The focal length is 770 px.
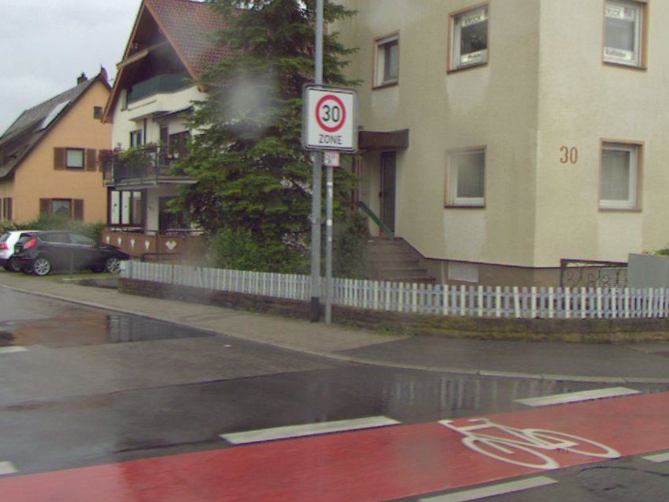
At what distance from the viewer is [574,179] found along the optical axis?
15.5 m

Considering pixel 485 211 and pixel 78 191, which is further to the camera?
pixel 78 191

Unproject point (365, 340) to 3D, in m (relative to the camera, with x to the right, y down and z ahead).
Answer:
(0.42, 1.22, 11.02)

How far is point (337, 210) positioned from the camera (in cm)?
1721

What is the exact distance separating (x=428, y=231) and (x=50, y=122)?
2814 cm

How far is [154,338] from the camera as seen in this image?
52.6ft

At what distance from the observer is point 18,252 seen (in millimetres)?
24291

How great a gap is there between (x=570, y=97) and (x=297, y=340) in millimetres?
8568

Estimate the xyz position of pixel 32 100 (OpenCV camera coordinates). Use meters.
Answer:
(-20.66, -9.90, 51.05)

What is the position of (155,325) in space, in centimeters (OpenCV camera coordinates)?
(-384, 153, 1628)

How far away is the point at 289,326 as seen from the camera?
10.8m

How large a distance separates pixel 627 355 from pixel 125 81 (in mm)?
29505

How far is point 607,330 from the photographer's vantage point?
34.1 feet

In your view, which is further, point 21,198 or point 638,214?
point 21,198

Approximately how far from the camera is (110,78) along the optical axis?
33.9 m

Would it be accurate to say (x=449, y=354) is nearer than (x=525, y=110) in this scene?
Yes

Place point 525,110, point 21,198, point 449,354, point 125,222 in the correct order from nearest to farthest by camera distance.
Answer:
point 449,354 → point 525,110 → point 125,222 → point 21,198

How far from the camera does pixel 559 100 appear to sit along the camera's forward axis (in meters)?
15.2

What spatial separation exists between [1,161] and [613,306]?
3623 centimetres

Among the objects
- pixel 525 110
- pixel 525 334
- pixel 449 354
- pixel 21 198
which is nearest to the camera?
pixel 449 354

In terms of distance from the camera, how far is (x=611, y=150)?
1672 cm

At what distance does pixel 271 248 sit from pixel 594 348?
8.00 meters

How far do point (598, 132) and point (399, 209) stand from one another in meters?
4.62
